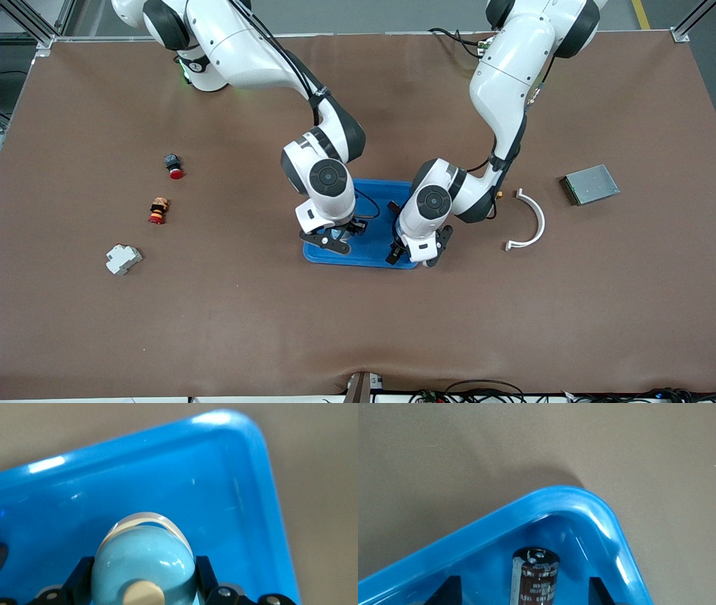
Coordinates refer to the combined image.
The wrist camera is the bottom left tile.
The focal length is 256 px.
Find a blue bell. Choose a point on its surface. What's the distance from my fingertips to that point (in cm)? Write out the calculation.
Where the fingertips would meet: at (144, 567), depth ≈ 16.4 cm
Blue bell: at (141, 571), depth ≈ 12.3 cm
Forward = object depth − fingertip depth = 12.3 − 16.4 = -4.1 cm
Right of the fingertips ≈ 0.1 cm
Down from the fingertips ≈ -1.3 cm
Straight-line distance = √(forward² + right² + down²) = √((-4.1)² + 0.1² + (-1.3)²) = 4.3 cm
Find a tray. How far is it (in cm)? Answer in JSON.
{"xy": [147, 443], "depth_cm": 20.1}
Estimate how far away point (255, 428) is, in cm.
20.2
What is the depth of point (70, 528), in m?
0.245
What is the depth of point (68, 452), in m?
0.200
